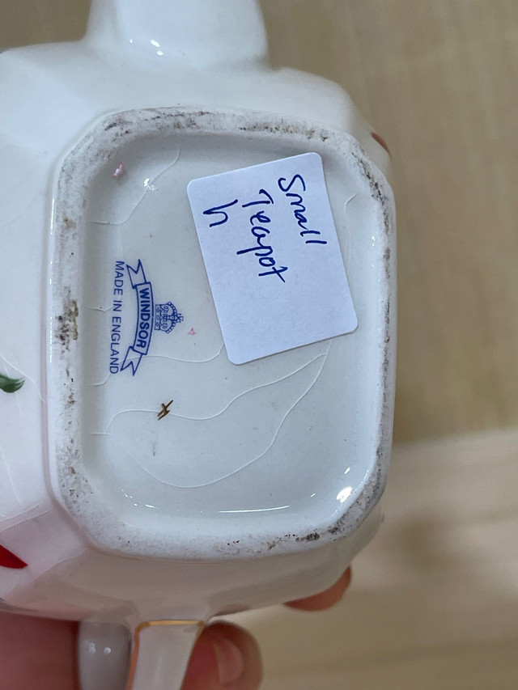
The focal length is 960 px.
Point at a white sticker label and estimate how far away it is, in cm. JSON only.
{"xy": [273, 256], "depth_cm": 17.4}
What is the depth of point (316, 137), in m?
0.174
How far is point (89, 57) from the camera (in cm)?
17.7
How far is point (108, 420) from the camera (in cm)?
16.7
